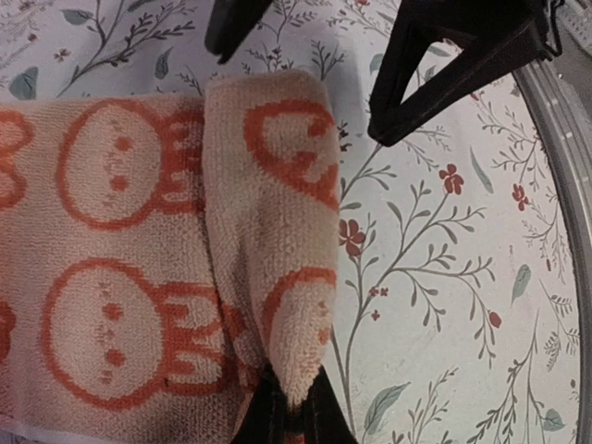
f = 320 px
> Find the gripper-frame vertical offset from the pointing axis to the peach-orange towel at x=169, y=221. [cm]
4.4 cm up
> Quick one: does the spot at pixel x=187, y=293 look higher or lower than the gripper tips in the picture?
higher
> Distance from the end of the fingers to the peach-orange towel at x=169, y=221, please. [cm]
6.5 cm
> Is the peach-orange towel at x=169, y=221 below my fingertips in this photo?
no
